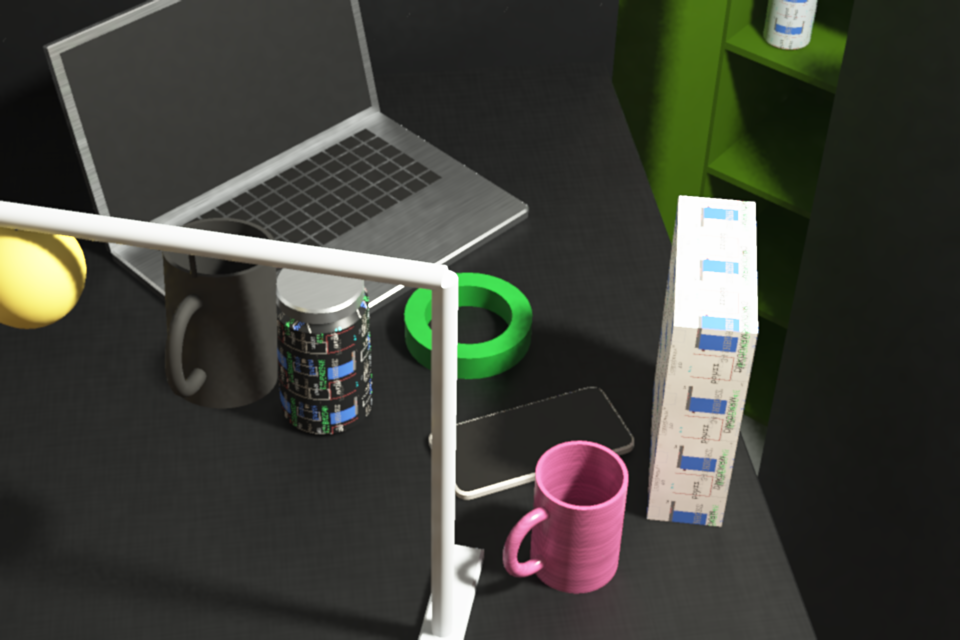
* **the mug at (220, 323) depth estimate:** 97.1 cm
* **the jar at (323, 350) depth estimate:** 122.4 cm
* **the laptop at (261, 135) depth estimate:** 151.9 cm
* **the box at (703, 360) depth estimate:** 111.5 cm
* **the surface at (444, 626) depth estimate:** 112.3 cm
